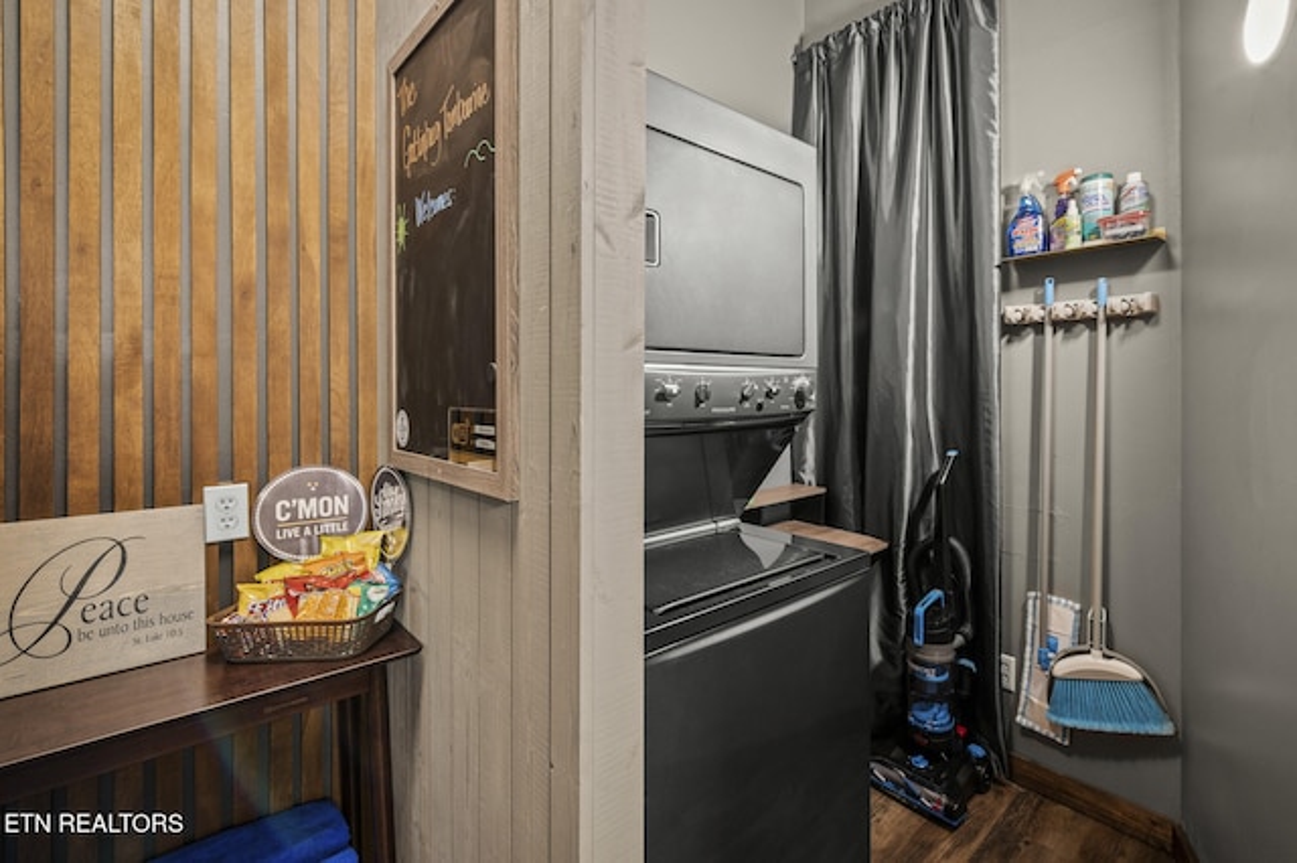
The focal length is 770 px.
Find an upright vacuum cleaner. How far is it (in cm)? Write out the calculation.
Position in the image: (935, 673)
Edge pixels: (935, 819), (951, 450)
Size in the image = sqrt((951 - 935)**2 + (819 - 450)**2) = 369 px
Physical size ~ 117.2 cm
Distance = focal length * physical size / size in the image = 770 * 117.2 / 369 = 244.6 cm
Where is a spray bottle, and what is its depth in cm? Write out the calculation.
Position in the image: (1028, 221)
Edge pixels: (1024, 254), (1032, 175)
Size in the image = sqrt((1032 - 1024)**2 + (254 - 175)**2) = 79 px
Physical size ~ 24.6 cm
Distance = focal length * physical size / size in the image = 770 * 24.6 / 79 = 239.8 cm
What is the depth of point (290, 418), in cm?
174.7
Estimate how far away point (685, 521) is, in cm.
206.1
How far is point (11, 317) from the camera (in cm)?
147.7
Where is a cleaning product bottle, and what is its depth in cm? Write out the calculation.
Position in the image: (1066, 213)
Edge pixels: (1062, 248), (1071, 169)
Size in the image = sqrt((1071 - 1062)**2 + (248 - 169)**2) = 80 px
Physical size ~ 23.9 cm
Distance = focal length * physical size / size in the image = 770 * 23.9 / 80 = 230.0 cm
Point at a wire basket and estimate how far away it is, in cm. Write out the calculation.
Position in the image: (300, 637)
Edge pixels: (217, 643), (390, 629)
Size in the image = sqrt((390 - 217)**2 + (643 - 629)**2) = 174 px
Physical size ~ 34.0 cm
Distance = focal length * physical size / size in the image = 770 * 34.0 / 174 = 150.5 cm
